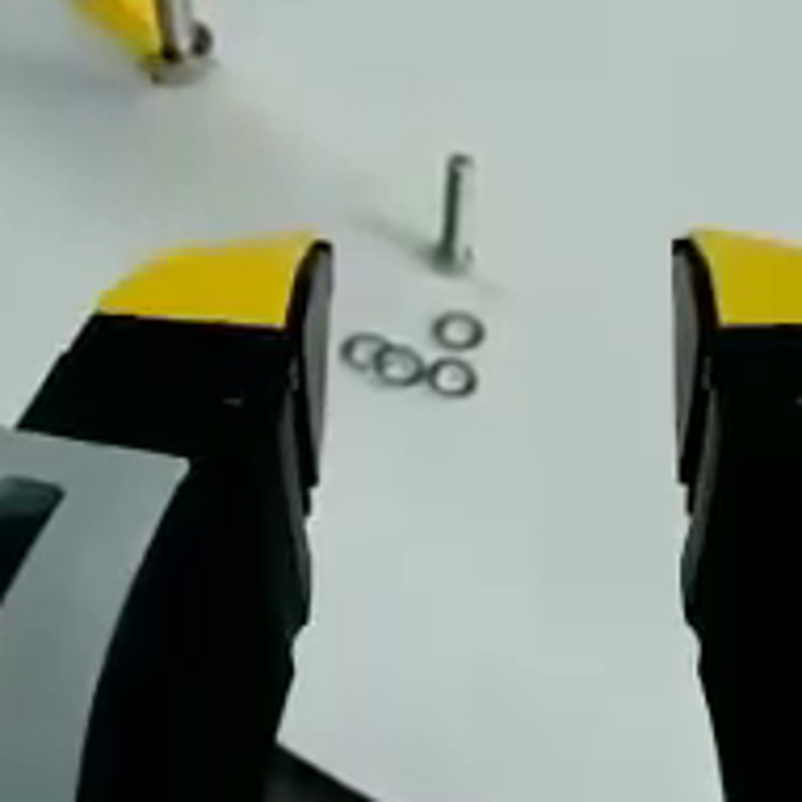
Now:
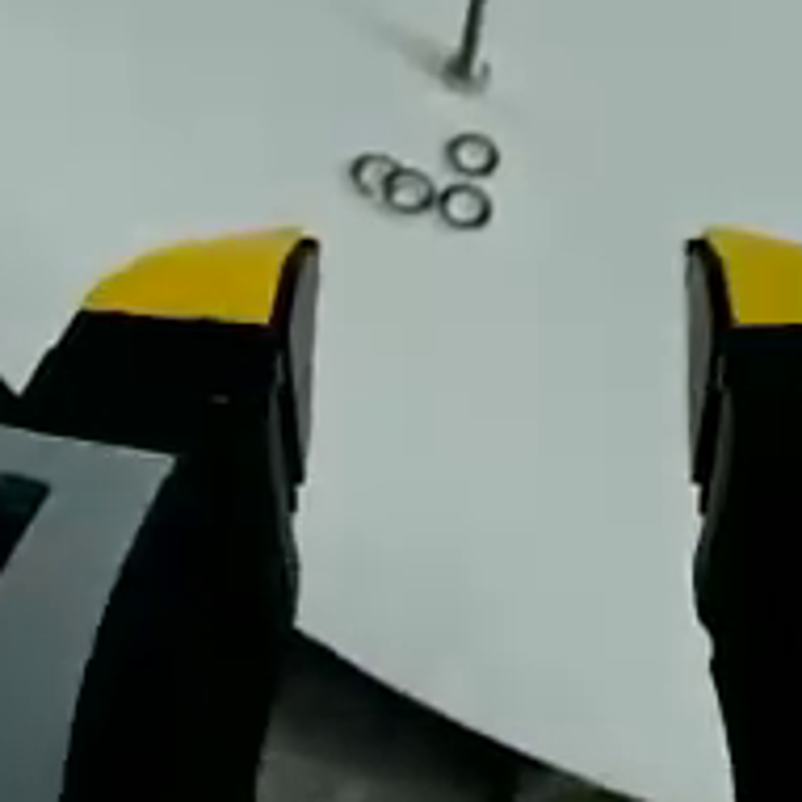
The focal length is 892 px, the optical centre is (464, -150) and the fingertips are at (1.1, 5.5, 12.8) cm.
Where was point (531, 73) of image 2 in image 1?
[514, 248]
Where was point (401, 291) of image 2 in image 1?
[393, 455]
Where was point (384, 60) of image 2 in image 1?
[372, 248]
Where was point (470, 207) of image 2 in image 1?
[458, 379]
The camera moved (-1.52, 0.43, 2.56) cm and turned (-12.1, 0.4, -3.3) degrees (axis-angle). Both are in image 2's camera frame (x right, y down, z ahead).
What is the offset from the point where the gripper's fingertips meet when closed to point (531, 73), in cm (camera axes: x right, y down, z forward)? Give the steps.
In image 1: (514, 248)
Lens distortion: large, but it mostly cancels out here
With the camera's turn undone = (514, 248) rotated by (12.1, -0.4, 3.3) degrees = (488, 41)
Disparity in x = 488 - 531 = -43 px
Pixels from centre = 488 - 464 = 24 px
Depth = (focal length * move right - pixels from centre * move ahead) / disparity = (892 * (-1.52) - 24 * 2.56) / (-43) = (-1355.84 - 61.44) / (-43) = -1417.28 / (-43) = 33.0 cm
Right of the camera ≈ 2.5 cm
Down from the camera ≈ 8.5 cm
From the fingertips = (right, down, depth) - fingertips = (2.5, 8.5, 33.0) - (1.1, 5.5, 12.8) = (1.4, 3.0, 20.2) cm
Between the fingers? no
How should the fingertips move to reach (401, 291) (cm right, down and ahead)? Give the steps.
In image 1: (393, 455)
Lens distortion: too large to triangulate
Depth ≈ 25.1 cm
Right of the camera ≈ -2.0 cm
Down from the camera ≈ 13.7 cm
From the fingertips = (right, down, depth) - fingertips = (-2.0, 13.7, 25.1) - (1.1, 5.5, 12.8) = (-3.1, 8.2, 12.3) cm
Between the fingers? no
